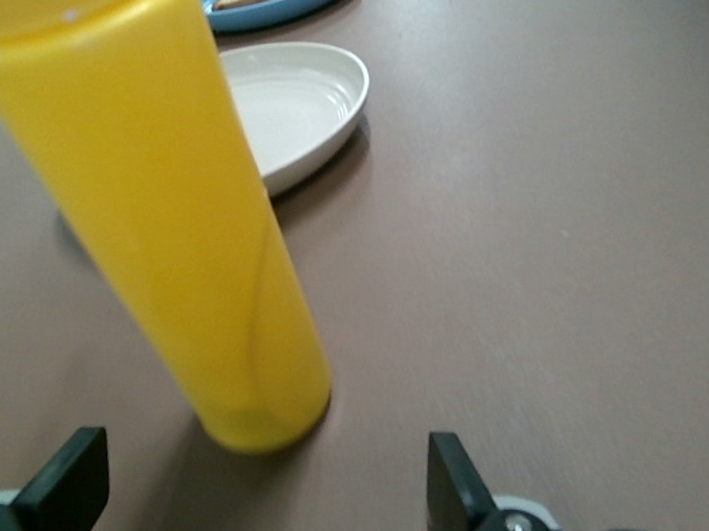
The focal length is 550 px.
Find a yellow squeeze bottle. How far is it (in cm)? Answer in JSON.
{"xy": [89, 54], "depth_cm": 9.3}
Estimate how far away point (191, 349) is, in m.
0.142
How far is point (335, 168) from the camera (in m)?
0.294
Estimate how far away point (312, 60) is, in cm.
37.4
